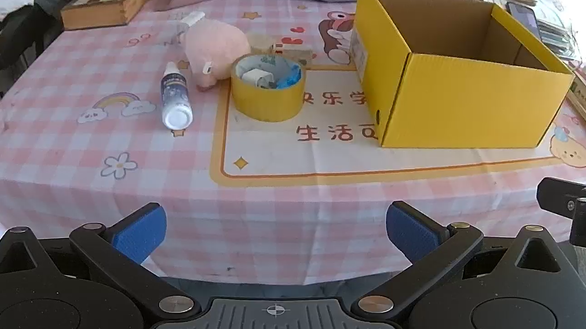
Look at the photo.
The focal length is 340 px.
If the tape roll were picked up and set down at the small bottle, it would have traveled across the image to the left.
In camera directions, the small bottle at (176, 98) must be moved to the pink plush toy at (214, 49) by 0.036 meters to the right, 0.059 meters up and 0.030 meters forward.
